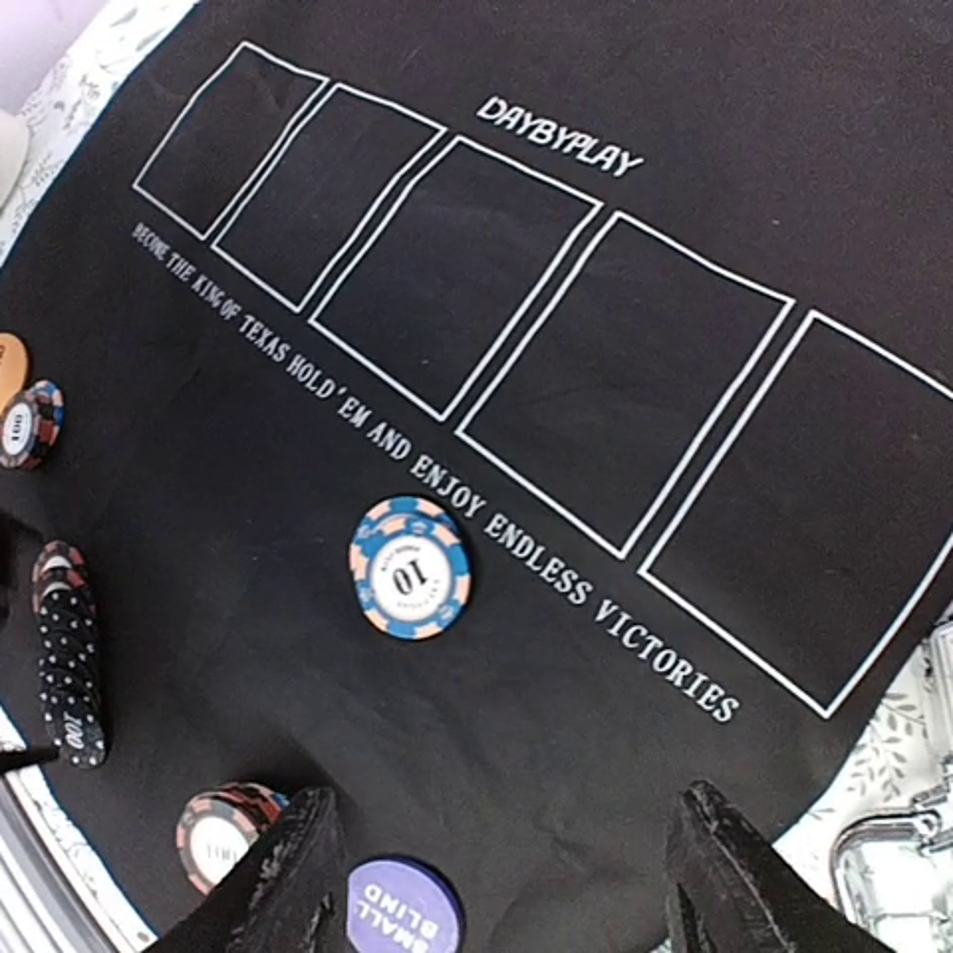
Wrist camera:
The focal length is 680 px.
Centering the claw on the purple disc located at [402, 912] means moving it 0.033 m left and 0.132 m down.
The axial distance from the jaws to the purple disc located at [402, 912] is 0.052 m.
To grasp the orange disc located at [0, 362], the jaws have to slide left.
Looking through the wrist camera, the vertical separation between the gripper's forward line and the orange disc located at [0, 362] is 0.014 m up.
